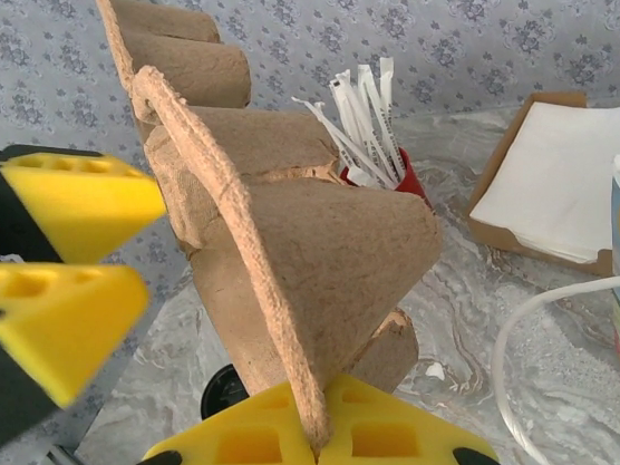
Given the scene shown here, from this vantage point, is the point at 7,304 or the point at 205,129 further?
the point at 7,304

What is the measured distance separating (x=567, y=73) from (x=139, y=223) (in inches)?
24.55

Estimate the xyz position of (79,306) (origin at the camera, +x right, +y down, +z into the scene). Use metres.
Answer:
(-0.064, 0.020, 0.119)

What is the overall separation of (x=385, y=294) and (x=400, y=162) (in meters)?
0.477

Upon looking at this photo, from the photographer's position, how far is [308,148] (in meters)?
0.116

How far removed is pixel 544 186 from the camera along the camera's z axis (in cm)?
49.8

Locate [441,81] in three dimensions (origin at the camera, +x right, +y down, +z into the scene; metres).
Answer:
(0.208, -0.240, 0.692)

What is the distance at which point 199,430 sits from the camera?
7.0 cm

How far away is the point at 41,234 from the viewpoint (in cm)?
18.5

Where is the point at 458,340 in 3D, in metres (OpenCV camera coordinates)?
(0.168, 0.122, 0.489)

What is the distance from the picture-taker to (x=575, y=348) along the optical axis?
1.393ft

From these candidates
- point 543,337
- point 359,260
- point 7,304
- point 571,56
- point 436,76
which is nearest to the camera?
point 359,260

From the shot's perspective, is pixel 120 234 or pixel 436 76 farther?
pixel 436 76

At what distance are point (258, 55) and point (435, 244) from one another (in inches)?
30.76

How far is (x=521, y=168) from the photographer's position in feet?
1.731

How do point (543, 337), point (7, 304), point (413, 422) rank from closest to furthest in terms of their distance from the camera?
point (413, 422) → point (7, 304) → point (543, 337)

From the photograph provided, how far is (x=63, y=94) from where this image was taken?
0.709 metres

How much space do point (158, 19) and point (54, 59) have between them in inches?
26.92

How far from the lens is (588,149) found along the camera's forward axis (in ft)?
1.630

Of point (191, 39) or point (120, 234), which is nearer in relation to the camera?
point (191, 39)

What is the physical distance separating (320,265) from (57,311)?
78 mm

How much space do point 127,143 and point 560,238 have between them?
713 millimetres

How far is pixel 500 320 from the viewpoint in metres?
0.478
